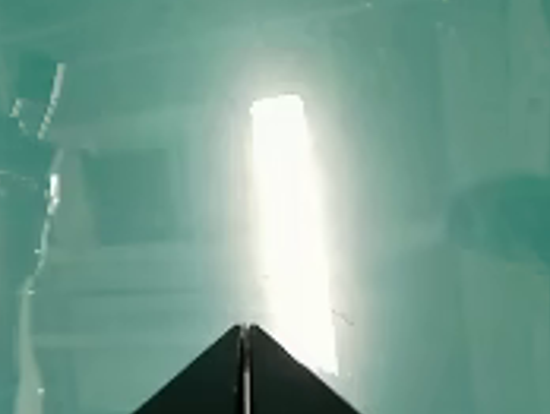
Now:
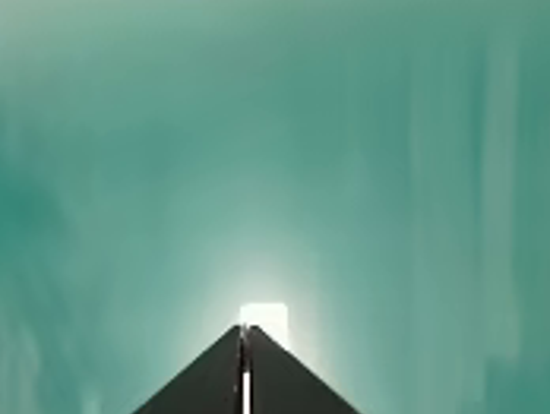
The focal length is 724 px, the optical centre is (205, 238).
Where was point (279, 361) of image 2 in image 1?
on the gripper
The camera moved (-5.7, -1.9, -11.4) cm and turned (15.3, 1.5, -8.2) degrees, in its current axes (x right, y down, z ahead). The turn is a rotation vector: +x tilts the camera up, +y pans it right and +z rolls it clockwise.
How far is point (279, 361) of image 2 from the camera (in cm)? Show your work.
Same point in image 1: it moves with the camera, so can't triangulate
Depth ≈ 14.5 cm
